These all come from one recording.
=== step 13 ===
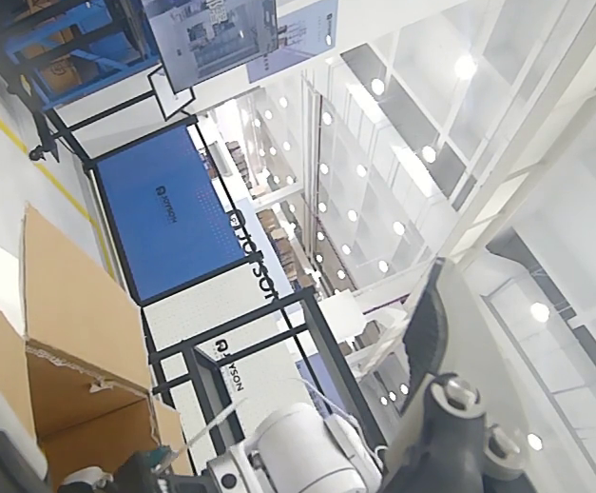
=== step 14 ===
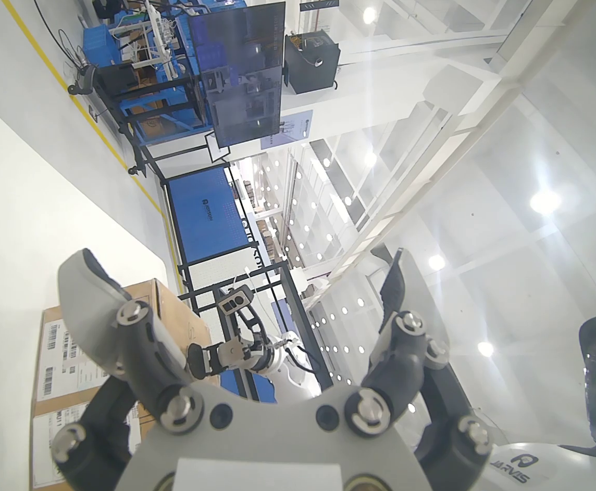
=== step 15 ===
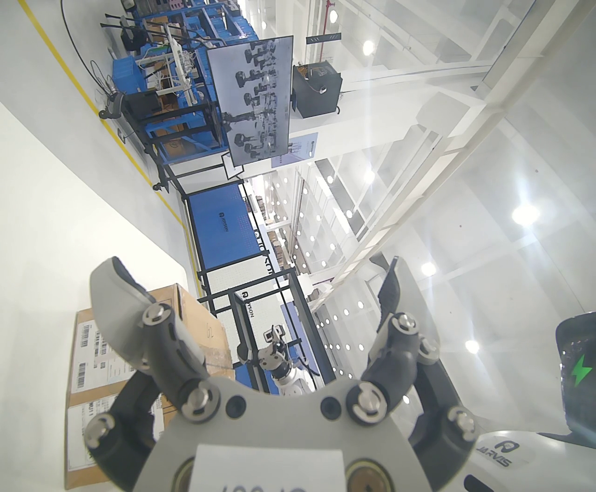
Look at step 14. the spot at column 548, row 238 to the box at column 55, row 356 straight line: 22.2ft.
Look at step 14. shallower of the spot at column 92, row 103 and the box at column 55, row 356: The box at column 55, row 356.
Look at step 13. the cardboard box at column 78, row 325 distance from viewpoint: 1.3ft.
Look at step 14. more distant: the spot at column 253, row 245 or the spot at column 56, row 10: The spot at column 253, row 245.
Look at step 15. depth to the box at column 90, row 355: 1.0ft.
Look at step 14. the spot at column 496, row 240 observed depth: 19.0ft.
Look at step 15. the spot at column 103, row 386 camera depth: 0.9ft.
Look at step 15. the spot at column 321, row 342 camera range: 3.4ft.
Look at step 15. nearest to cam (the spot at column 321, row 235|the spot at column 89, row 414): The spot at column 89, row 414.
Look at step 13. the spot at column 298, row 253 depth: 27.0ft.
